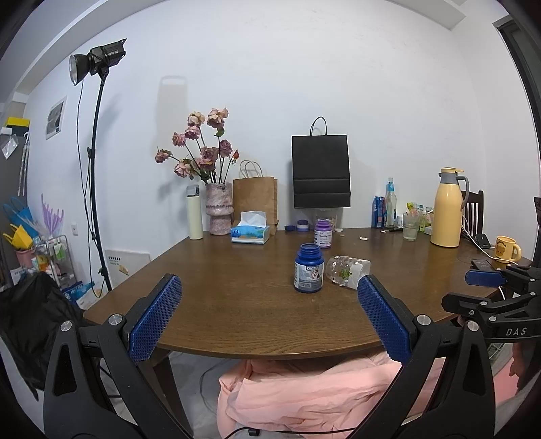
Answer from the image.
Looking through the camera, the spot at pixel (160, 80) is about 93 cm away.
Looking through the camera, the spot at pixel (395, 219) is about 97 cm away.
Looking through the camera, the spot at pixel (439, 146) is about 93 cm away.
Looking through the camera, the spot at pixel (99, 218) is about 107 cm away.
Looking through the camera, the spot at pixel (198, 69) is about 92 cm away.
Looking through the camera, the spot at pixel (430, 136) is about 92 cm away.
